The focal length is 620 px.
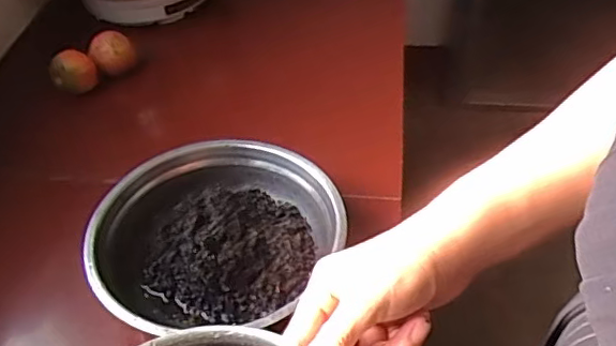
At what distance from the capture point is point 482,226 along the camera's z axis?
14.73 inches

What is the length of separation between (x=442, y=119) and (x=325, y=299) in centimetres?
175.3

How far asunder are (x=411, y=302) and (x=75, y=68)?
62.9 centimetres

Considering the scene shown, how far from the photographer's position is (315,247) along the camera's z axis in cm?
63.9

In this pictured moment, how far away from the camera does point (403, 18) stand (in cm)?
186.4

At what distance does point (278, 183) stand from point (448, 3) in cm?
141.1

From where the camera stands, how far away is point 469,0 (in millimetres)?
1923

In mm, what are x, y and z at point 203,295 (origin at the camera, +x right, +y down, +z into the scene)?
(-99, 115, 585)

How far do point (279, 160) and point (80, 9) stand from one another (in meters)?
0.498

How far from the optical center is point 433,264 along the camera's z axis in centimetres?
37.3

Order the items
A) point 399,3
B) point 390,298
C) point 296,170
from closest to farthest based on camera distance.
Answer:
point 390,298 → point 296,170 → point 399,3

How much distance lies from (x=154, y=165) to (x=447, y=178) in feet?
5.284

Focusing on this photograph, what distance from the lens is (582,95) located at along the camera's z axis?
15.32 inches

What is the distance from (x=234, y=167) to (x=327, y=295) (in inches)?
12.58

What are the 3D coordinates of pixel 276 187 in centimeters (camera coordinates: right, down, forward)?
(-3.4, 1.7, 68.3)

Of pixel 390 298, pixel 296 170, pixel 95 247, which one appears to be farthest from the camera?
pixel 296 170

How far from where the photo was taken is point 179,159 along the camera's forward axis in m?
0.670

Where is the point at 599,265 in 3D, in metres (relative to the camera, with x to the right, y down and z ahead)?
(0.099, 0.031, 0.212)

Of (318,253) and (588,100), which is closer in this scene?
(588,100)

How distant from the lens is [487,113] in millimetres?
2117

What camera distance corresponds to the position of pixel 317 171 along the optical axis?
643 millimetres

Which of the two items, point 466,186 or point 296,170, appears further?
point 296,170

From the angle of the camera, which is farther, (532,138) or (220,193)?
(220,193)
